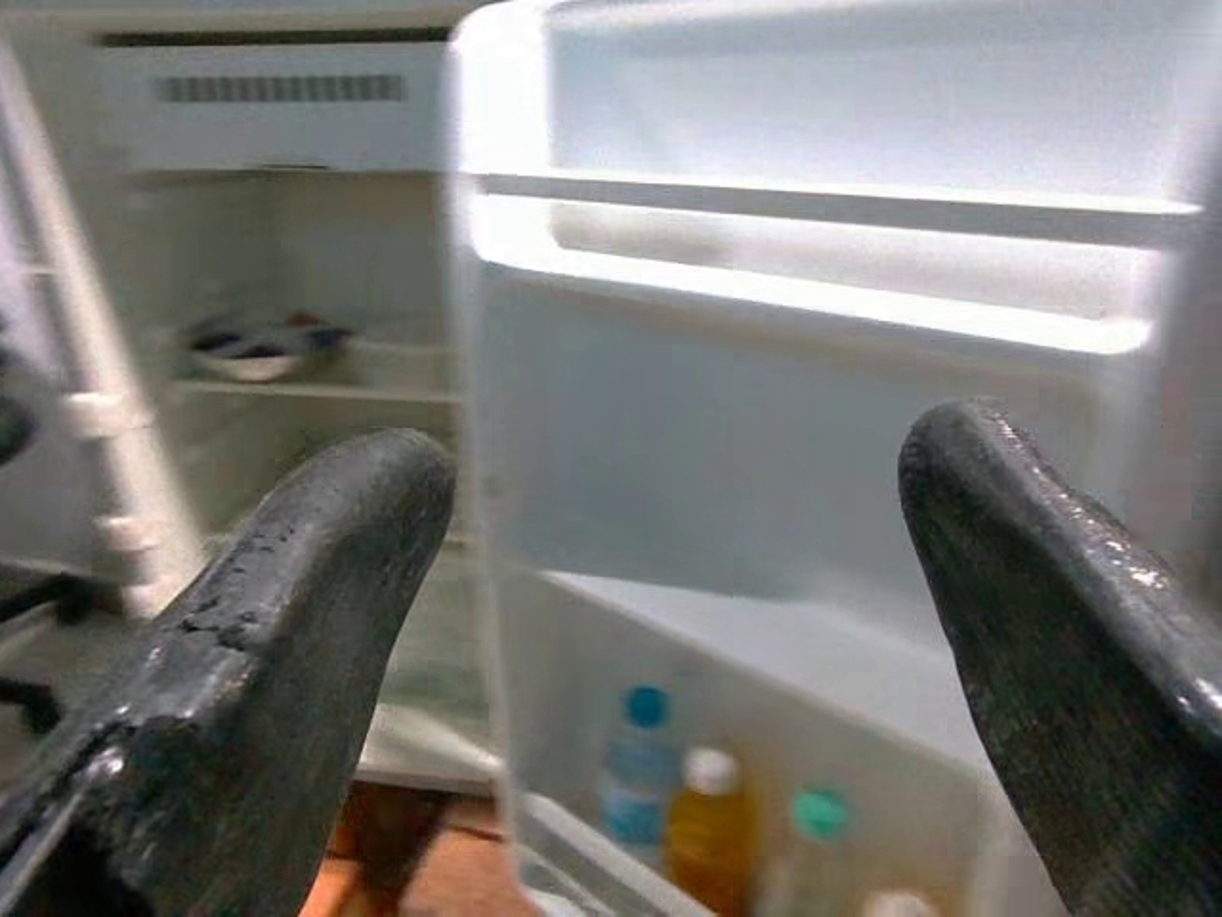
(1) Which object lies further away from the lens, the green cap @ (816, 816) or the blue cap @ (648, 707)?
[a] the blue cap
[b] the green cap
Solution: a
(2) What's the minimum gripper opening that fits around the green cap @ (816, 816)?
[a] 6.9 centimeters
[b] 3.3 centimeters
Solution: b
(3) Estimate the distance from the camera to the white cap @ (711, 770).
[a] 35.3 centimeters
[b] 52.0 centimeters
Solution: b
